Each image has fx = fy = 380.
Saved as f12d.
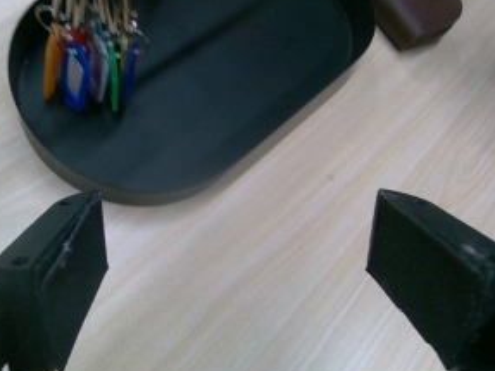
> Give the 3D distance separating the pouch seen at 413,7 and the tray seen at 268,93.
165 mm
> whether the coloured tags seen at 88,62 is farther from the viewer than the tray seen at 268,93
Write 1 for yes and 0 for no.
0
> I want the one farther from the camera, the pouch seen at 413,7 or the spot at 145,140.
The pouch seen at 413,7
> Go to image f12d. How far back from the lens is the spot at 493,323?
72 mm
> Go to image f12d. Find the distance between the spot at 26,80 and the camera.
216 mm
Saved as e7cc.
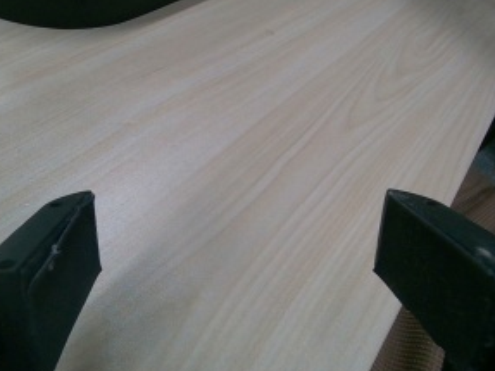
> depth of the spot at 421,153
246 mm
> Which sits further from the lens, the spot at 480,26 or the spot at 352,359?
The spot at 480,26
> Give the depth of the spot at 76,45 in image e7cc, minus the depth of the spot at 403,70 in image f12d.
-173 mm
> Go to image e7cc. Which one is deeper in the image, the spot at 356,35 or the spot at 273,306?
The spot at 356,35
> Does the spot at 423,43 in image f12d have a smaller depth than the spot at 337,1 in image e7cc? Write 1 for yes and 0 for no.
0
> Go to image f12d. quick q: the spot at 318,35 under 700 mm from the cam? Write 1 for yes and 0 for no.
1
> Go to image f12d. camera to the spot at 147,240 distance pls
217 mm
